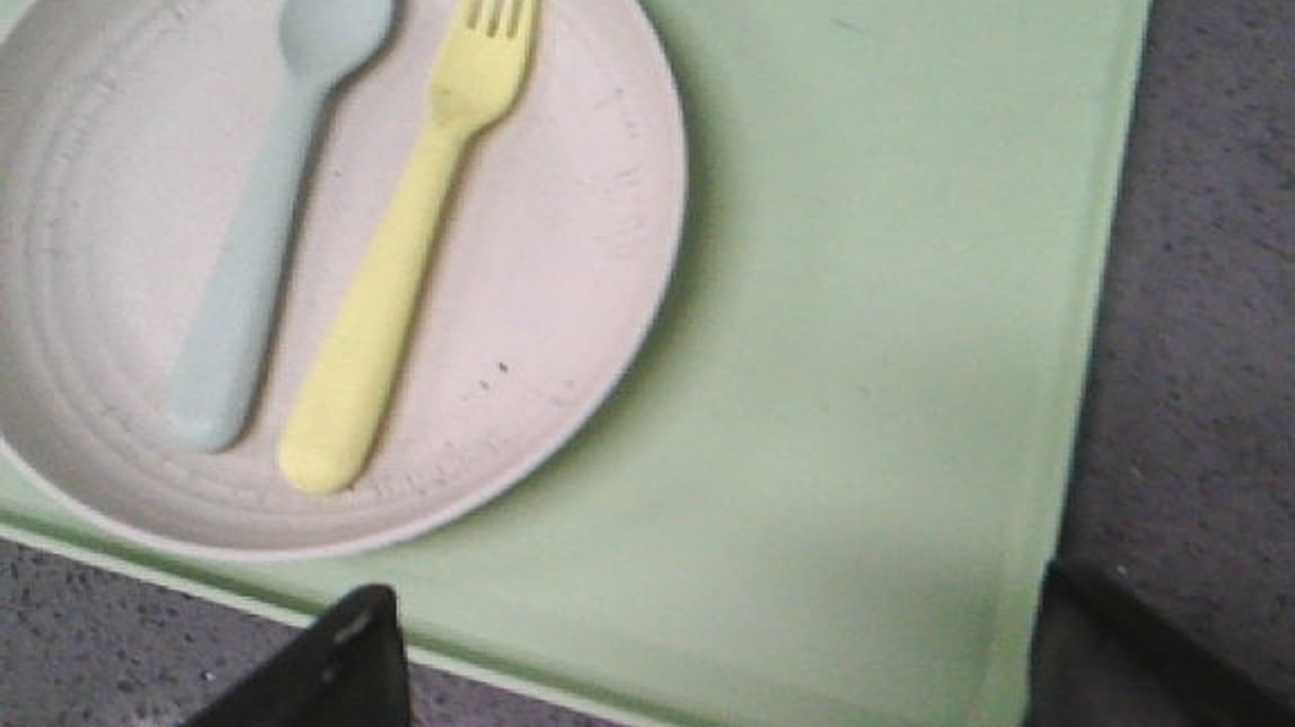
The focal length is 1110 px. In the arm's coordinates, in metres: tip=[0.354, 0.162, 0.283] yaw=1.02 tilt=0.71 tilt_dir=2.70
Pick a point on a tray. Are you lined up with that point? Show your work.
Tray: pixel (773, 566)
Spot straight below the gripper: (801, 712)
Error right in the image ≈ -0.005 m
Error up in the image ≈ 0.035 m
Image right, in the arm's axes = (cos(yaw), sin(yaw)) = (cos(1.02), sin(1.02)) = (0.523, 0.852)
Image up, in the arm's axes = (-sin(yaw), cos(yaw)) = (-0.852, 0.523)
Move = error right · image right + error up · image up = -0.005 · (0.523, 0.852) + 0.035 · (-0.852, 0.523) = (-0.032, 0.014) m
Target = tip + move = (0.354, 0.162) + (-0.032, 0.014) = (0.322, 0.176) m
Length of the move = √((-0.032)² + 0.014²) = 0.035 m
Lined up (within 0.02 m)? 0.035 ≥ 0.02, so no
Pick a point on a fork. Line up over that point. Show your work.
Fork: pixel (478, 75)
Spot straight below the gripper: (801, 712)
Error right in the image ≈ -0.085 m
Error up in the image ≈ 0.177 m
Image right, in the arm's axes = (cos(yaw), sin(yaw)) = (cos(1.02), sin(1.02)) = (0.523, 0.852)
Image up, in the arm's axes = (-sin(yaw), cos(yaw)) = (-0.852, 0.523)
Move = error right · image right + error up · image up = -0.085 · (0.523, 0.852) + 0.177 · (-0.852, 0.523) = (-0.195, 0.020) m
Target = tip + move = (0.354, 0.162) + (-0.195, 0.020) = (0.159, 0.182) m
Length of the move = √((-0.195)² + 0.020²) = 0.196 m
Lined up to begin with (within 0.02 m)? 0.196 ≥ 0.02, so no
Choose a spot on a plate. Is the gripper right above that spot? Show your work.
Plate: pixel (143, 59)
Spot straight below the gripper: (801, 712)
Error right in the image ≈ -0.185 m
Error up in the image ≈ 0.186 m
Image right, in the arm's axes = (cos(yaw), sin(yaw)) = (cos(1.02), sin(1.02)) = (0.523, 0.852)
Image up, in the arm's axes = (-sin(yaw), cos(yaw)) = (-0.852, 0.523)
Move = error right · image right + error up · image up = -0.185 · (0.523, 0.852) + 0.186 · (-0.852, 0.523) = (-0.255, -0.060) m
Target = tip + move = (0.354, 0.162) + (-0.255, -0.060) = (0.099, 0.102) m
Length of the move = √((-0.255)² + (-0.060)²) = 0.262 m
Lined up (within 0.02 m)? 0.262 ≥ 0.02, so no
